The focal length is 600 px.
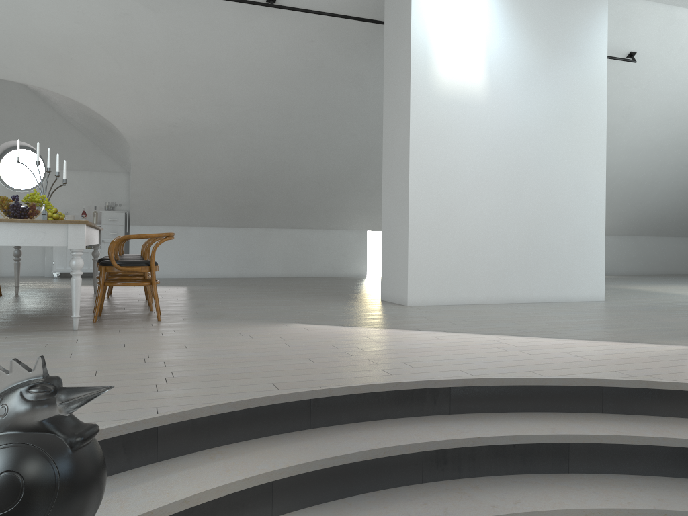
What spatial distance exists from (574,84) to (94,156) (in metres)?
7.83

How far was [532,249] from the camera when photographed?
6874mm

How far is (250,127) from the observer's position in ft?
29.1

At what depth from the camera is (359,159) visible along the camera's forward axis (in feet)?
32.6

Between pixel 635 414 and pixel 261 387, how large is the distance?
6.09ft

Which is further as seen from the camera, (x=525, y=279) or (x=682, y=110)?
(x=682, y=110)

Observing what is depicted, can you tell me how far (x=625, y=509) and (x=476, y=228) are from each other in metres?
4.48

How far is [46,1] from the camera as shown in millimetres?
6733

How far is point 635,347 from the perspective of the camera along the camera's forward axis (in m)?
3.94

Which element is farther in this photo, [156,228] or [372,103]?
[156,228]

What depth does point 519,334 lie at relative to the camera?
4436mm

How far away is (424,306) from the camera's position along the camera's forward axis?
629 cm

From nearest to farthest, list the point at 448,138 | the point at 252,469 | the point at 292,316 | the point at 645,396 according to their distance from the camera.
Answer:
the point at 252,469, the point at 645,396, the point at 292,316, the point at 448,138

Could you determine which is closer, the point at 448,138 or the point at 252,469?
the point at 252,469

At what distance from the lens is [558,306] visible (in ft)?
21.2

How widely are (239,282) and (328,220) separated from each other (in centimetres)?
235

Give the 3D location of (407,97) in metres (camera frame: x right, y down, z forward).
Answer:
(0.68, -1.53, 6.39)

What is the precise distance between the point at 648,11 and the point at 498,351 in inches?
282

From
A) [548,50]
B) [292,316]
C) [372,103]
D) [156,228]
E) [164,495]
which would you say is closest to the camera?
[164,495]

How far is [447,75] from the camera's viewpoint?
21.3 ft

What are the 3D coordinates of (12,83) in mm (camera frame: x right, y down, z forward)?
(-5048, -2383, 9067)

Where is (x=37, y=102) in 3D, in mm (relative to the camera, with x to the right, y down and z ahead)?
(-4835, -2170, 9388)

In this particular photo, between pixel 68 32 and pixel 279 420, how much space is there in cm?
631
